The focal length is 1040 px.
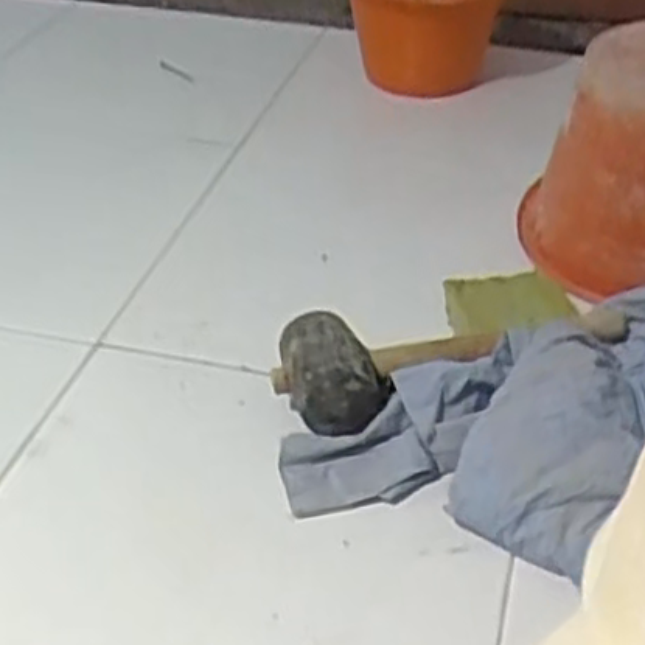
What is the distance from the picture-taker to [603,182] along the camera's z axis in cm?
98.5

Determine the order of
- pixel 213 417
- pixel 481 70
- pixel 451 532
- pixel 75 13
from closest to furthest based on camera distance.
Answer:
pixel 451 532 < pixel 213 417 < pixel 481 70 < pixel 75 13

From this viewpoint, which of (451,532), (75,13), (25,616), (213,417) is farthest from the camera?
(75,13)

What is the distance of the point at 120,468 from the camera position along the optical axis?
0.843 metres

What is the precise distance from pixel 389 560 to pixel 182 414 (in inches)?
9.24

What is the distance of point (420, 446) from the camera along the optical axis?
0.837 m

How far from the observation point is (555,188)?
41.12 inches

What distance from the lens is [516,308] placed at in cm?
101.6

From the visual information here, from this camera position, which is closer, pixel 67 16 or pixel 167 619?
pixel 167 619

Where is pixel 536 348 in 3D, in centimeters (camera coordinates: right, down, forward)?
(17.4, 2.1, 83.9)

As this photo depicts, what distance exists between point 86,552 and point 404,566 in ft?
0.766

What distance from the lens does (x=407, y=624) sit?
2.367 feet

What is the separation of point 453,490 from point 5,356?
431mm

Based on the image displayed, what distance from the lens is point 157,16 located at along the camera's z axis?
186.0cm

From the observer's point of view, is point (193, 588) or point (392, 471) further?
point (392, 471)

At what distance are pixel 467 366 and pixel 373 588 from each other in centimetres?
21.4

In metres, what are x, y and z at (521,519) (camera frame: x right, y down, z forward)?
(0.145, 0.144, 0.749)

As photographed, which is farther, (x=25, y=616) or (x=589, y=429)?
(x=589, y=429)

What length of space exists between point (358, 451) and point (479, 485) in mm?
119

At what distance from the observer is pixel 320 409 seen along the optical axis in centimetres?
82.1

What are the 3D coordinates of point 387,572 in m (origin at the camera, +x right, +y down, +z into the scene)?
(0.048, 0.184, 0.758)

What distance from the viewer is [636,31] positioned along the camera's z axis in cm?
105.2

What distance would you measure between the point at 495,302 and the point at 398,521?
0.975ft
